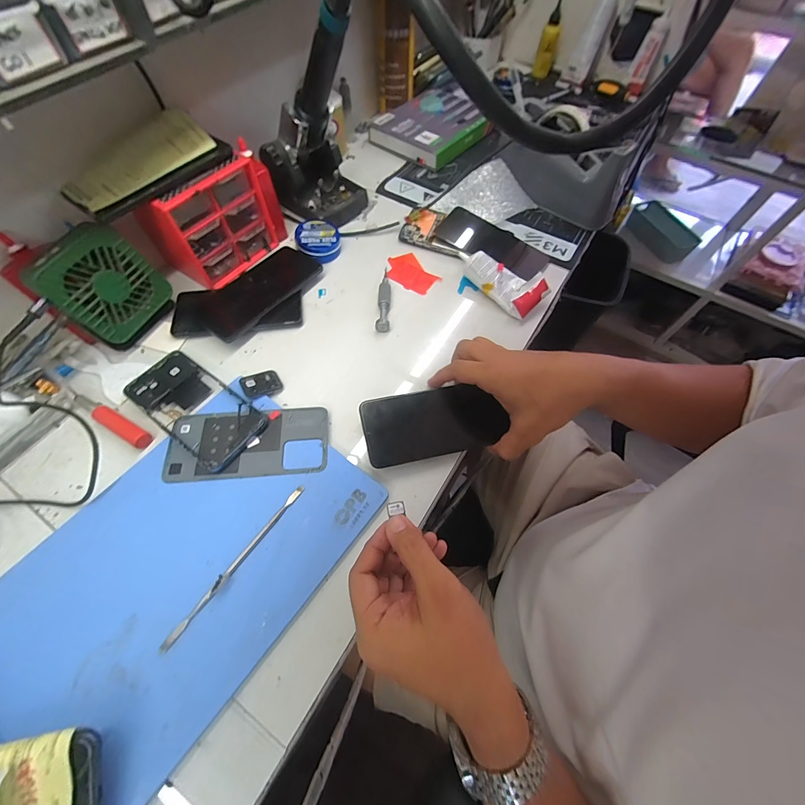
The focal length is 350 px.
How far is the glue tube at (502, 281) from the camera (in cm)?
46.9
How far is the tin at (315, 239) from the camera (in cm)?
50.0
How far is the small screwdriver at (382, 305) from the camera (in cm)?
46.5
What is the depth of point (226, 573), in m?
0.304
